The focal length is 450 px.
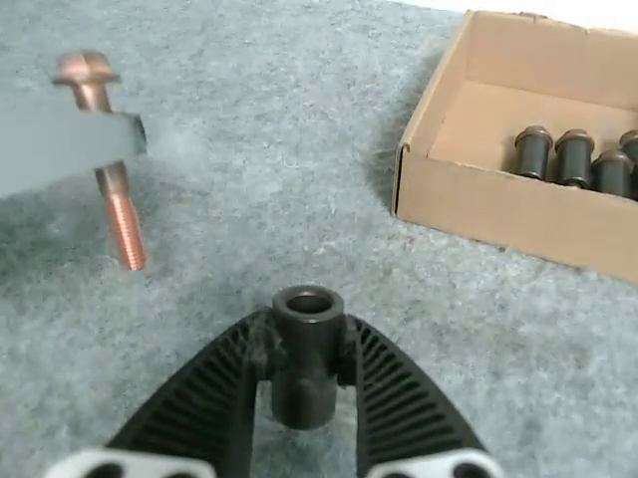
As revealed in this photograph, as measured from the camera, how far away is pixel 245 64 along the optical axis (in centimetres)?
36.2

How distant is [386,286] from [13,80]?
1.155ft

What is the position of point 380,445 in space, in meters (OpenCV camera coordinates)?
(0.009, 0.038, 0.082)

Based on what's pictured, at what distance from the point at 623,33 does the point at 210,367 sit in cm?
31.3

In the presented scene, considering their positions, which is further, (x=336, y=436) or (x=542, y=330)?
(x=542, y=330)

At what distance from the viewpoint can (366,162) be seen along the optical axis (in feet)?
0.923

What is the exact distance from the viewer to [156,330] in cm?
20.9

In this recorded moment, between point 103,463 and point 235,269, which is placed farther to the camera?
point 235,269

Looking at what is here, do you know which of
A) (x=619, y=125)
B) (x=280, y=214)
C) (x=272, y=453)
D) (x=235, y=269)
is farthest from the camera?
(x=619, y=125)

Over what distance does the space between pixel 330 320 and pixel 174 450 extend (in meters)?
0.044

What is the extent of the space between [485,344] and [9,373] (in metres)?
0.210

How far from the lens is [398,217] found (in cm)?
24.8

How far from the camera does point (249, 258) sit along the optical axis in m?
0.236

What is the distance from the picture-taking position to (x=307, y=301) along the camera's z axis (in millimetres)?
120

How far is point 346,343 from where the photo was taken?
11.3 cm

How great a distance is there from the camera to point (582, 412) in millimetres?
176

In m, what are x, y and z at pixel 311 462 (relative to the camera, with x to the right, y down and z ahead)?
(-0.007, 0.082, 0.166)
